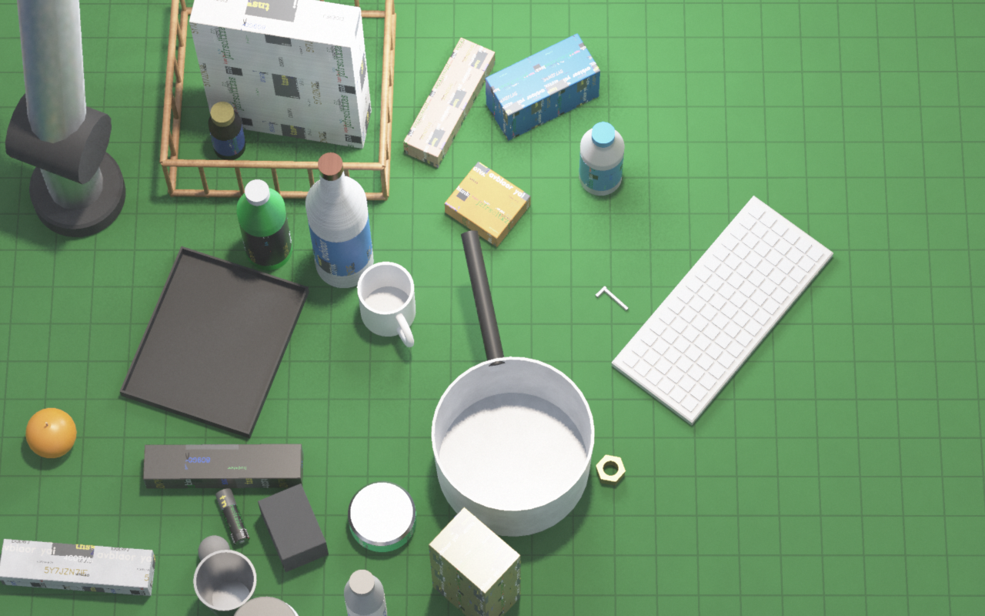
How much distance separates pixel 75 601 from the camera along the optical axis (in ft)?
11.563

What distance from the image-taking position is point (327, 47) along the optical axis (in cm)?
349.5

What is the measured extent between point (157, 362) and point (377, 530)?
1.229 ft

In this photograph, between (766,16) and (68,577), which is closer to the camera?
(68,577)

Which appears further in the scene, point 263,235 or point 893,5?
point 893,5

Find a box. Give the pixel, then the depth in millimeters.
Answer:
(475, 567), 3352 millimeters

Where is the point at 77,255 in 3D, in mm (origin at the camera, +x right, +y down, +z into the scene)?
(-543, -69, 3700)

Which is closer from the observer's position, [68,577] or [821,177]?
[68,577]

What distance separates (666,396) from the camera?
3605 mm

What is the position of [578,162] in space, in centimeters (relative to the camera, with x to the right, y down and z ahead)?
(11.3, -19.3, 374.4)

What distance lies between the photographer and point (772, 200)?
372.1cm

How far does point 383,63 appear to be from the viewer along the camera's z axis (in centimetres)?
368.6

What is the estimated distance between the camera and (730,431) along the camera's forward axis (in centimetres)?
360.1

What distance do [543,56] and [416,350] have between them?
42.4 cm

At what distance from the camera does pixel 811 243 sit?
3.682 m

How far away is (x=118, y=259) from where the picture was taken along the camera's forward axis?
3.697 meters

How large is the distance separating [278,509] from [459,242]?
44.5cm

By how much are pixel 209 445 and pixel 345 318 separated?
25.2 cm
